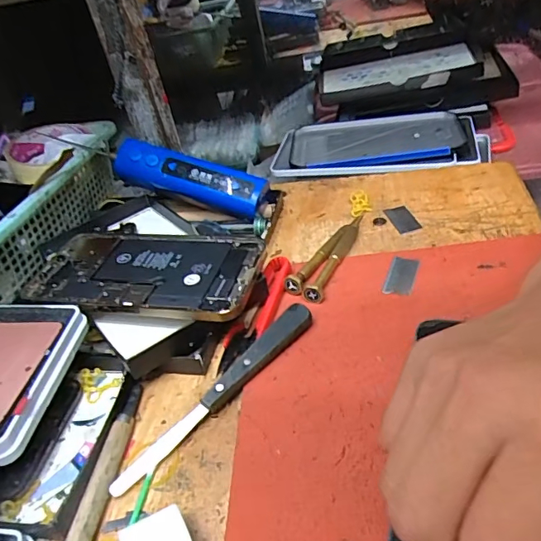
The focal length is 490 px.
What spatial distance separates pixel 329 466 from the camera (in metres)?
0.234

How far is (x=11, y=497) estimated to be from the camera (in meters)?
0.246

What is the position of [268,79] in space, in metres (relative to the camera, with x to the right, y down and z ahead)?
(-0.004, -0.339, 0.864)

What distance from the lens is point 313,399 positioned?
267 millimetres

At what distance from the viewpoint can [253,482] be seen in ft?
0.763

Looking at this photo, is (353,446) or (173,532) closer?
(173,532)

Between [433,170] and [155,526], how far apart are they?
0.367 metres

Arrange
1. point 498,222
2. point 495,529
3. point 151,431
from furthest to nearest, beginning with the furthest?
point 498,222 > point 151,431 > point 495,529

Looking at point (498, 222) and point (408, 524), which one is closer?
point (408, 524)

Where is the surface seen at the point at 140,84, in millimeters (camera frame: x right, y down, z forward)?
(-108, -154, 402)

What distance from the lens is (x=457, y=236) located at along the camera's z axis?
36.3cm

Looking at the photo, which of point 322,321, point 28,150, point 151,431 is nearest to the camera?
point 151,431

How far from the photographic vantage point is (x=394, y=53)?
0.601 metres

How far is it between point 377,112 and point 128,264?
0.353 metres

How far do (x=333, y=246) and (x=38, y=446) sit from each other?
231 millimetres

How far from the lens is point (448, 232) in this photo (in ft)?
1.208

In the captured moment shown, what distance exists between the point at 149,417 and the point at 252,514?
0.092 meters

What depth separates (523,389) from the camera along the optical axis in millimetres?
149

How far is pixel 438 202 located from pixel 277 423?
24.2cm

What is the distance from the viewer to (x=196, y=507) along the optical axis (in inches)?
9.25

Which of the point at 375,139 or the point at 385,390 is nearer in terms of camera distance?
the point at 385,390

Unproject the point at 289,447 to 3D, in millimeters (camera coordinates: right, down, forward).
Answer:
(9, 89, 246)
